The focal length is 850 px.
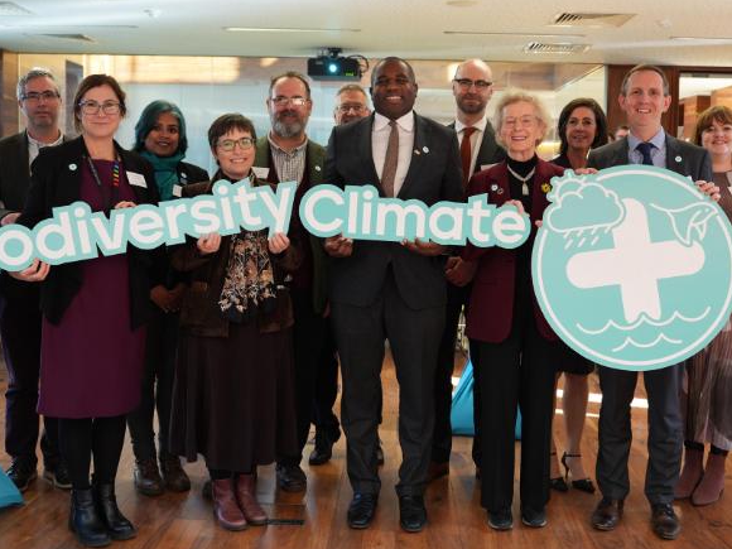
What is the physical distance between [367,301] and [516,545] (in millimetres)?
950

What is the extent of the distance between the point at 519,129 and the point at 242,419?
134cm

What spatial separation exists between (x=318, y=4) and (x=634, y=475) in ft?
16.7

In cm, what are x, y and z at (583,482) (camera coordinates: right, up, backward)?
(86, -82, -337)

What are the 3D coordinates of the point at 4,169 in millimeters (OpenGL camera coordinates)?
(-1364, 395, -3161)

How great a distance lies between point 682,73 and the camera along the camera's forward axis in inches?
433

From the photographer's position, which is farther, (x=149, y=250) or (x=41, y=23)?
(x=41, y=23)

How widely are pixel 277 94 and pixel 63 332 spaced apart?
122 centimetres

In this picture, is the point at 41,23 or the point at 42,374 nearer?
the point at 42,374

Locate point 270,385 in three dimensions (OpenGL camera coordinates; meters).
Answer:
(-0.33, -0.38, -2.92)

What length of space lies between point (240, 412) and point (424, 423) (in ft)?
2.12

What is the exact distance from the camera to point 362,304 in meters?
2.86

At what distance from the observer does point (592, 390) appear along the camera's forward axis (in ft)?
17.2

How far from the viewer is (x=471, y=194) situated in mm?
2846

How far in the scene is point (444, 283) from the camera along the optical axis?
293cm

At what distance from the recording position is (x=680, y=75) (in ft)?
36.2

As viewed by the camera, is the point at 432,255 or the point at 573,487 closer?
the point at 432,255

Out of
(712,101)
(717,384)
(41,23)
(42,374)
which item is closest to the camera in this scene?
(42,374)

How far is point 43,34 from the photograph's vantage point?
29.9 feet

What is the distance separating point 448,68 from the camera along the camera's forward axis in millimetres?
10851

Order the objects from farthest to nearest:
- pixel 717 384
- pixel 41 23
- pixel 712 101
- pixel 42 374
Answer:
pixel 712 101 → pixel 41 23 → pixel 717 384 → pixel 42 374

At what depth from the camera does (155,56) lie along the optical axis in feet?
35.4

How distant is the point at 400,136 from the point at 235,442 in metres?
1.19
